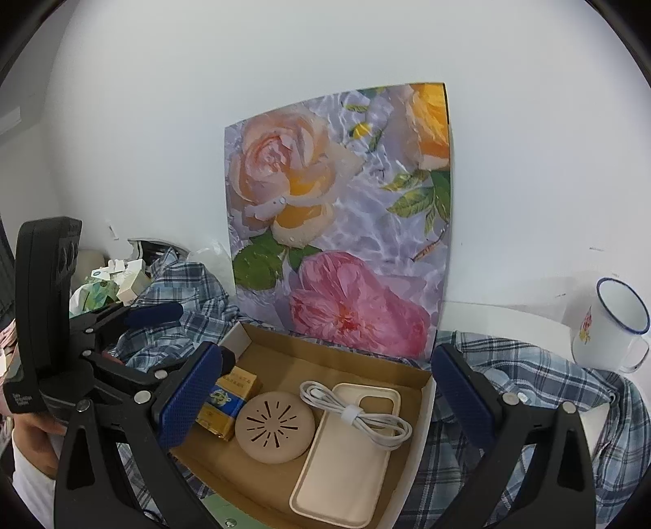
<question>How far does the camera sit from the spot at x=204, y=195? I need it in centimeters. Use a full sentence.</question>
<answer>Relative to the camera, the spot at x=204, y=195 sits at a depth of 43.0 centimeters.</answer>
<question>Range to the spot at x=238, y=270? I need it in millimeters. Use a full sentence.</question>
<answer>The depth of the spot at x=238, y=270 is 364 millimeters.</answer>
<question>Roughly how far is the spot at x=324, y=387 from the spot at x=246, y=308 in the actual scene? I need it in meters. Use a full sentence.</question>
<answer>The spot at x=246, y=308 lies at a distance from the spot at x=324, y=387 of about 0.200 meters.</answer>
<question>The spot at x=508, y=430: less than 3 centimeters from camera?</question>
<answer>No</answer>
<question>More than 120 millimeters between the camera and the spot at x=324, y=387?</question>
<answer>Yes</answer>
